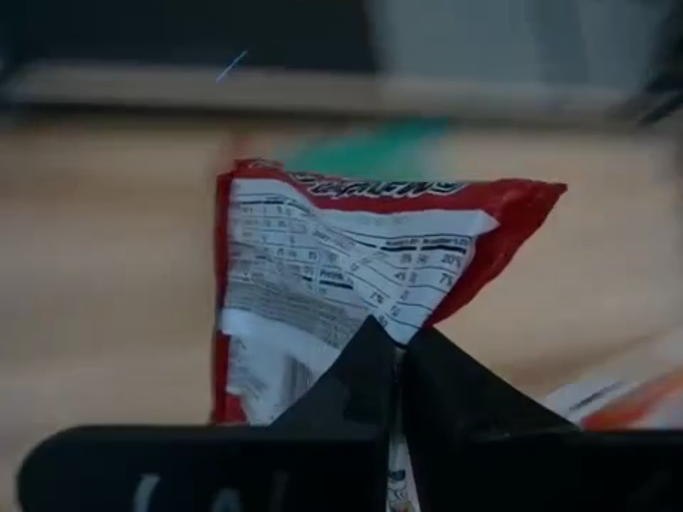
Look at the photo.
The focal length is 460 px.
Estimate the camera's range to the point at 474,448.
approx. 57 millimetres
Does the camera see the point at 478,445 from a shorter distance than the point at 246,47? (Y/N)
Y
How far is the point at 466,178 from where the picture was taken?
approx. 456 millimetres
From where the camera stands, is the point at 151,411 or the point at 491,127 closer?
the point at 151,411
I'd like to know the distance between the point at 474,448 and the point at 491,127.
approx. 467 millimetres
How far off is the point at 376,161 from whoever took this picture?
approx. 429 millimetres
how far is it the point at 246,47 to the point at 466,178
approx. 237 millimetres
What's the length of the vector from the point at 151,411 to the point at 478,445?
approx. 348 millimetres
